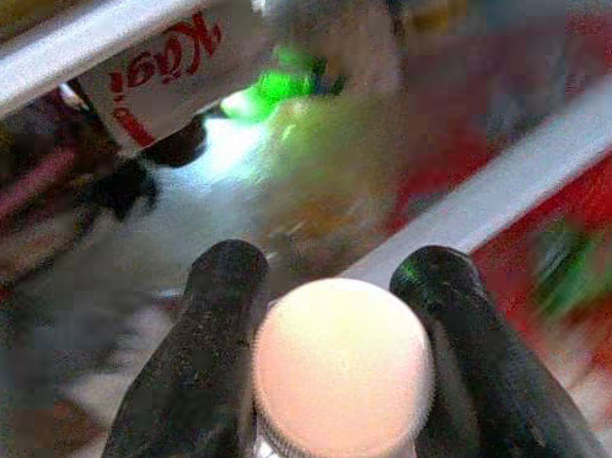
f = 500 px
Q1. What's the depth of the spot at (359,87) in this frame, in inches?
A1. 15.9 inches

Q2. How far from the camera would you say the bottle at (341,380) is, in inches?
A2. 2.9 inches

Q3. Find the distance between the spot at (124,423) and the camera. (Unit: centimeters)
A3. 6.0 centimeters

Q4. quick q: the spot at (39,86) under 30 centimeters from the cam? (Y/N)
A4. Y

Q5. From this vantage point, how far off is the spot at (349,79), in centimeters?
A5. 40.2 centimeters

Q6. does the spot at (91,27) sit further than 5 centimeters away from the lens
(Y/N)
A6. Y

